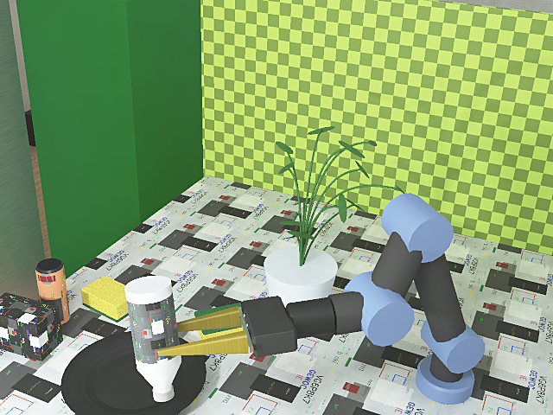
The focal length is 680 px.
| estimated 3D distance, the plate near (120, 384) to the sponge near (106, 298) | 0.7ft |
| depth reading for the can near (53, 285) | 4.3ft |
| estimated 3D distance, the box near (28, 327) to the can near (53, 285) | 0.3ft |
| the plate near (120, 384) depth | 4.0ft |
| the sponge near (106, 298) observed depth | 4.6ft |
